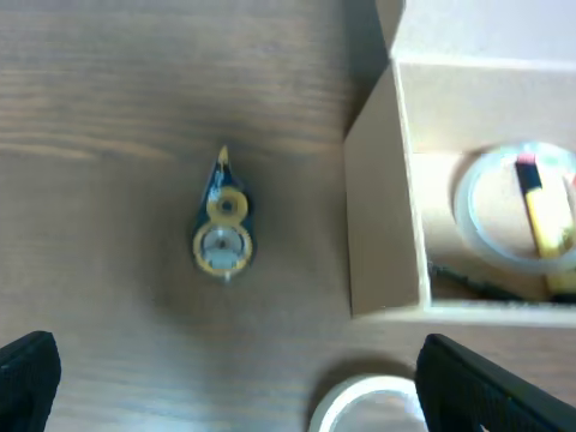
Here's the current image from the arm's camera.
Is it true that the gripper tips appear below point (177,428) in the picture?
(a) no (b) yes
(a) no
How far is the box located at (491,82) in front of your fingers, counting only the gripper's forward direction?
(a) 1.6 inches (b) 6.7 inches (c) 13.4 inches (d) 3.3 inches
(b) 6.7 inches
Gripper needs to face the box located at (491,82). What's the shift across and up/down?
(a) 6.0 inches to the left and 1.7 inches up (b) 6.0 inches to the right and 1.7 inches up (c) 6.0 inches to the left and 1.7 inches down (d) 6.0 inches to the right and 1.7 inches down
(b) 6.0 inches to the right and 1.7 inches up
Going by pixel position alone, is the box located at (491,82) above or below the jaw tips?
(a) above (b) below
(a) above
